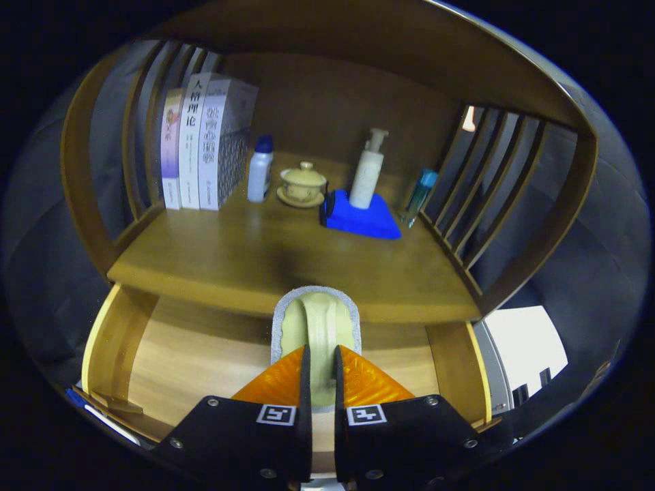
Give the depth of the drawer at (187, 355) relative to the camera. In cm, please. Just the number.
22.7
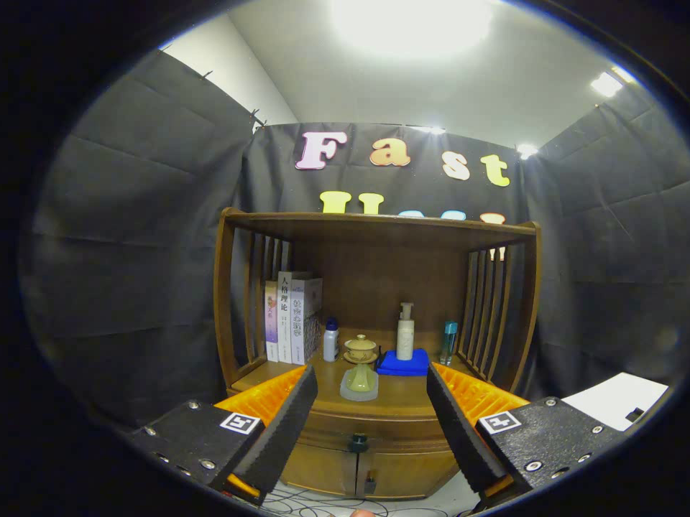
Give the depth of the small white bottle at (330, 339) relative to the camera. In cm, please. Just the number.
54.4
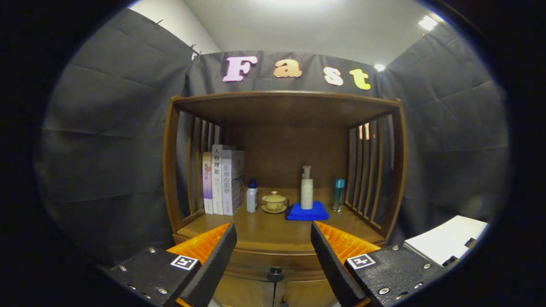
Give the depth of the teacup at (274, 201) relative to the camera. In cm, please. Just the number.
49.6
